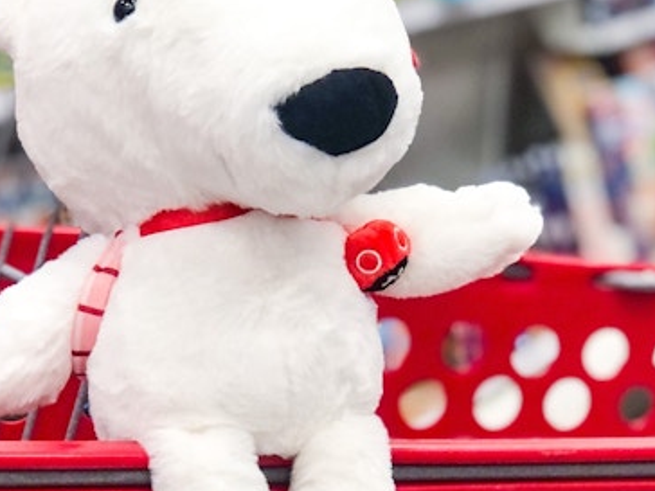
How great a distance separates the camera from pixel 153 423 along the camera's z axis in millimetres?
742

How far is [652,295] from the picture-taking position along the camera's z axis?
1336 mm

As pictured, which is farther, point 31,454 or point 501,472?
point 501,472

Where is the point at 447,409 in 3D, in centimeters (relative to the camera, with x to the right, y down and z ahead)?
(11, 15, 133)

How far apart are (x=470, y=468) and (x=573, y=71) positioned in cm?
241

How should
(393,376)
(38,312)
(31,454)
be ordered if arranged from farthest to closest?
1. (393,376)
2. (38,312)
3. (31,454)

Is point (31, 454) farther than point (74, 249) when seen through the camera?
No

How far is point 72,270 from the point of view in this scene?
31.8 inches

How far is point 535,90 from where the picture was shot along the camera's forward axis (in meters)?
3.16

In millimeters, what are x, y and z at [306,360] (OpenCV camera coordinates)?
(-11, 60, 768)

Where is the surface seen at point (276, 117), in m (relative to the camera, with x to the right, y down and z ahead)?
(-0.02, -0.06, 0.70)

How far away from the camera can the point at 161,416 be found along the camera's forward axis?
74 cm

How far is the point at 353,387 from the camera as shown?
2.58ft

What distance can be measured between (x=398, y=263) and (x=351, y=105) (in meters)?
0.15

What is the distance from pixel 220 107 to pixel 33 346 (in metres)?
0.17

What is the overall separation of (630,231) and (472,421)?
1.84m

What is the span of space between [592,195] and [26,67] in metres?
2.28

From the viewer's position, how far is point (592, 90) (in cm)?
311

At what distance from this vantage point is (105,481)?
0.69 m

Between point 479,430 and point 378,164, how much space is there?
2.06ft

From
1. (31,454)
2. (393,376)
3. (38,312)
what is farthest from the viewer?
(393,376)

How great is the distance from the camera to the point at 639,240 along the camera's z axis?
310 cm

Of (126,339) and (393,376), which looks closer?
(126,339)
